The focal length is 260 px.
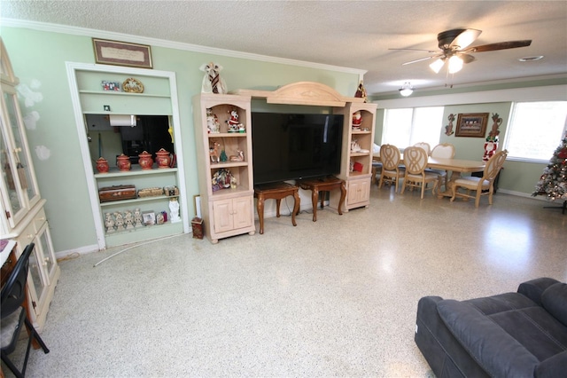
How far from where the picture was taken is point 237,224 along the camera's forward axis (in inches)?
128

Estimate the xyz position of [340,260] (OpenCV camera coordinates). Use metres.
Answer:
(0.62, 0.77, 2.75)

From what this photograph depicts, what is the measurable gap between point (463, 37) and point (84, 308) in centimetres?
399

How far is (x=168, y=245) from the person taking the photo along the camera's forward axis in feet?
10.1

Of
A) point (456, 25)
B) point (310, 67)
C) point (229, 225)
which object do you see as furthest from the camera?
point (310, 67)

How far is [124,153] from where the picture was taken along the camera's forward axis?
3.04 m

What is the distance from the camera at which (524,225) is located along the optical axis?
371 cm

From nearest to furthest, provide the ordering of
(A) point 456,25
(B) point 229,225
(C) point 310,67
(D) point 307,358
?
(D) point 307,358
(A) point 456,25
(B) point 229,225
(C) point 310,67

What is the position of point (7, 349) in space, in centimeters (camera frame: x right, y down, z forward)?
(-131, 76, 121)

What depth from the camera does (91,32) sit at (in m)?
2.50

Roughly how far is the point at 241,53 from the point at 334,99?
1381mm

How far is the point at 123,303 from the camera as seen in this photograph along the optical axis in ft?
6.84

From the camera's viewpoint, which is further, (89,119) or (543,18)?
(89,119)

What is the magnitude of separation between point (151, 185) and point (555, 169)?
6.09 meters

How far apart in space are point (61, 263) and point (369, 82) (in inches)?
236

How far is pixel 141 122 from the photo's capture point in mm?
2969

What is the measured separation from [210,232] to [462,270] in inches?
109

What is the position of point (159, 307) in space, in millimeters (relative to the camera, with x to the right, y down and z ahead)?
(-991, 949, 2047)

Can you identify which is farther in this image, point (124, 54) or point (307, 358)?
point (124, 54)

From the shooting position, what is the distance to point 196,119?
303 cm

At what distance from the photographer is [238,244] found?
3129mm

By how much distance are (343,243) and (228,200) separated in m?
1.51

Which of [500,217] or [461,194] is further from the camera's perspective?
[461,194]
